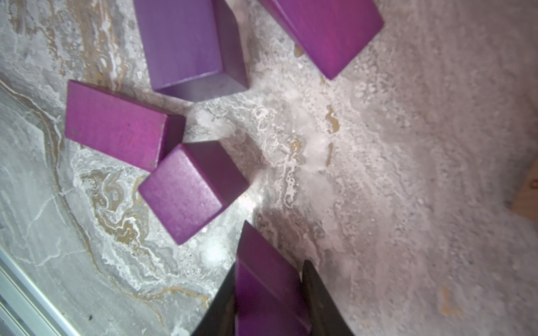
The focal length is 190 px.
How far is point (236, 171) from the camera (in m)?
0.095
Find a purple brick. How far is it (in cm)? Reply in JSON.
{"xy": [195, 183], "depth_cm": 7.3}
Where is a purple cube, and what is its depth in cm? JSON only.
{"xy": [111, 123], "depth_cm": 9.3}
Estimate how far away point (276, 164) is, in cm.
9.5
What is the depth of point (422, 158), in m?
0.082
